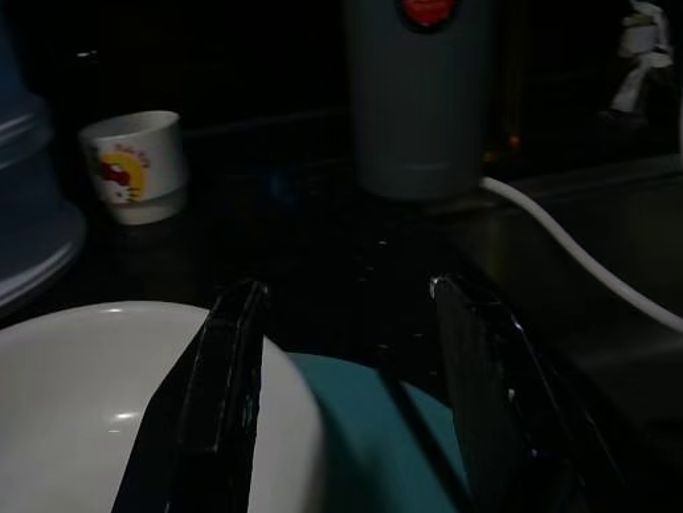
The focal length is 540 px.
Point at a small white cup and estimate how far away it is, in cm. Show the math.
Pixel: (134, 154)
Opposite edges: (92, 178), (183, 159)
Span in pixels = √((183 − 92)² + (178 − 159)²) = 93 px
Actual span ≈ 7.7 cm
Depth = focal length × actual span / span in pixels = 540 × 7.7 / 93 = 44.7 cm
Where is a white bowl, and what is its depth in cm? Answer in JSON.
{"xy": [11, 435], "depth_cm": 20.3}
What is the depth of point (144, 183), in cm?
45.3
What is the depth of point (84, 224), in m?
0.453
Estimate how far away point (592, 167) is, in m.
0.514
